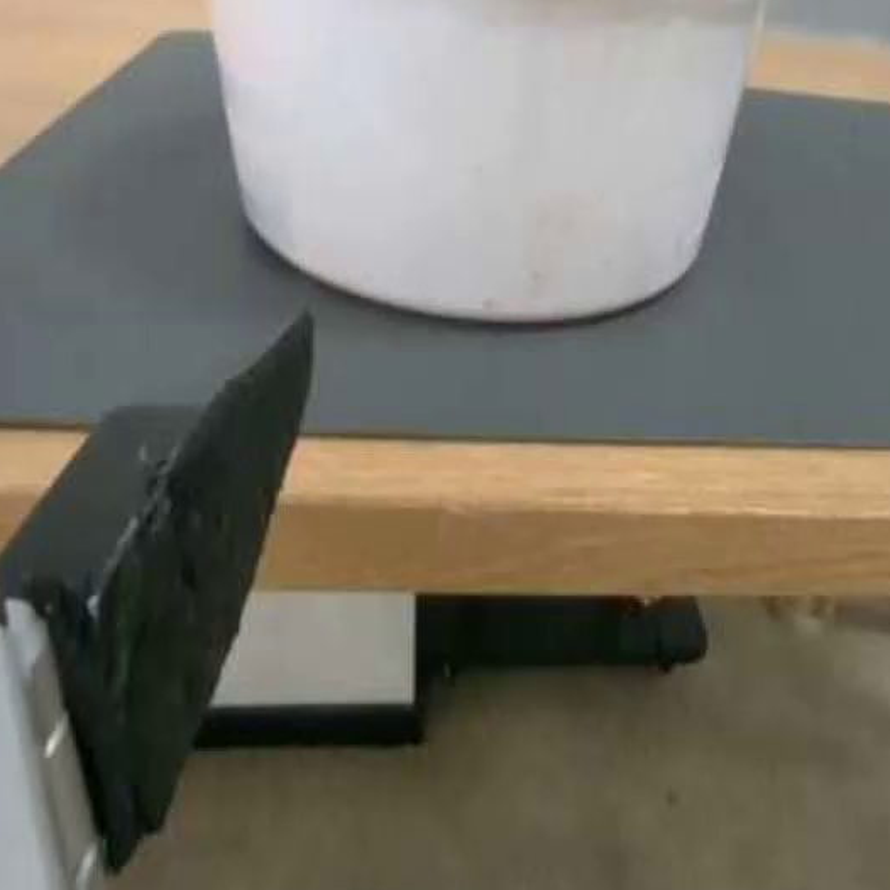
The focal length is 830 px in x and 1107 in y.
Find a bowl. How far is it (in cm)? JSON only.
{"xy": [479, 110], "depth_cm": 25.7}
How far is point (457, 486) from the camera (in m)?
0.24
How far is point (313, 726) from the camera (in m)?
1.10
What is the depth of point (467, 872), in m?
1.01
